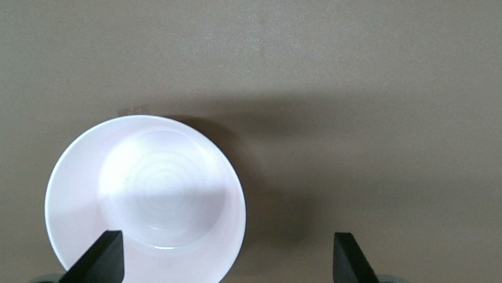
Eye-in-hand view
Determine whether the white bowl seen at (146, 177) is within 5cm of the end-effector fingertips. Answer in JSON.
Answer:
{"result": false}
